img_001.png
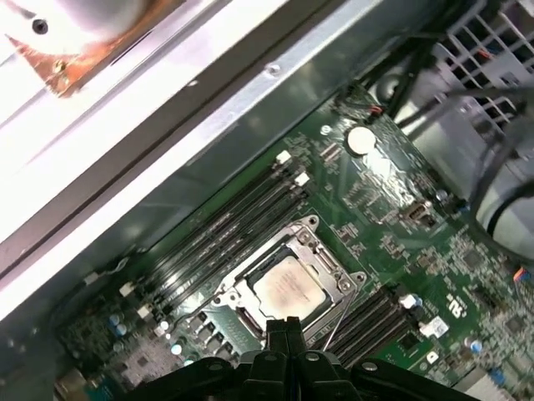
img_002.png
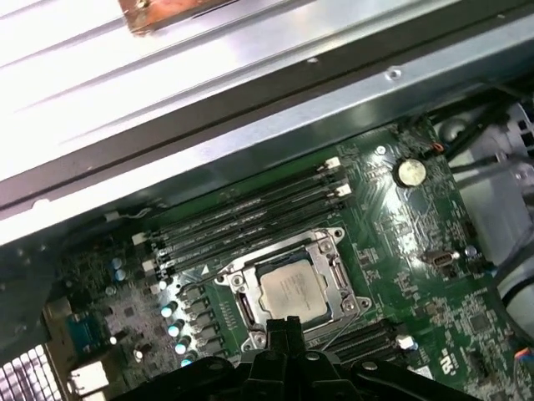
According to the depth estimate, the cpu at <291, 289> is 0.239 meters from the camera.
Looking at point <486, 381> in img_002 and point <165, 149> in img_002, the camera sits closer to point <165, 149> in img_002.
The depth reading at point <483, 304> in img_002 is 0.244 meters.
